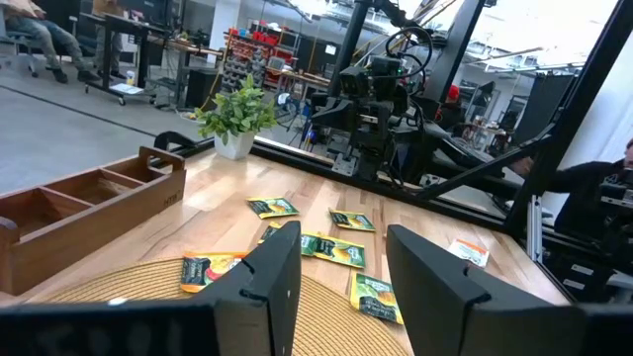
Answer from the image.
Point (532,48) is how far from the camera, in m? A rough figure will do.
I'd estimate 3.59 m.
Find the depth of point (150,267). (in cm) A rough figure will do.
I'd say 35 cm.
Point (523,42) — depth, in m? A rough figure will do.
Estimated at 3.60 m.
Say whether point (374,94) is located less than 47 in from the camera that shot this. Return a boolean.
true
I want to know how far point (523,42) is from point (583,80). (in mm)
It comes to 3731 mm.
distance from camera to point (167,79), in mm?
Point (167,79) sits about 3886 mm away.
